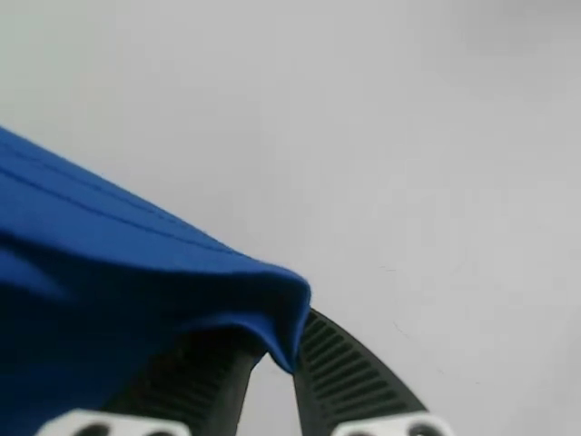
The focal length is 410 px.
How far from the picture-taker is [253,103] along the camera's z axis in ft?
0.83

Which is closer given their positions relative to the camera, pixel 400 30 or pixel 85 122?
pixel 85 122

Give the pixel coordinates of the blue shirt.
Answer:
(119, 301)

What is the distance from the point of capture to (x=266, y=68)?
252 millimetres

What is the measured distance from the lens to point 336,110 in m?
0.27

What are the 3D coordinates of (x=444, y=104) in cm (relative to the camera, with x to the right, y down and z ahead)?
(10.0, -7.9, 28.3)

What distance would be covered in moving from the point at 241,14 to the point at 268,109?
56mm

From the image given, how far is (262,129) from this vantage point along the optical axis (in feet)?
0.84

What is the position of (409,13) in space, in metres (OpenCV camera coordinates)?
(0.072, -0.134, 0.268)

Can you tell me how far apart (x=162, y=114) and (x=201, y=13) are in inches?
2.47

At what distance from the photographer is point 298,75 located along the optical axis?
257mm

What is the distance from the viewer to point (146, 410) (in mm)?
78

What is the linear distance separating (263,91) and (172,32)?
61 mm

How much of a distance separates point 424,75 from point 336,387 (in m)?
0.24

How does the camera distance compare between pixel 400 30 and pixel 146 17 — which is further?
pixel 400 30

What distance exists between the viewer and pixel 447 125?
28.7 cm

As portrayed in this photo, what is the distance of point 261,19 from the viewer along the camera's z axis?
0.811 ft
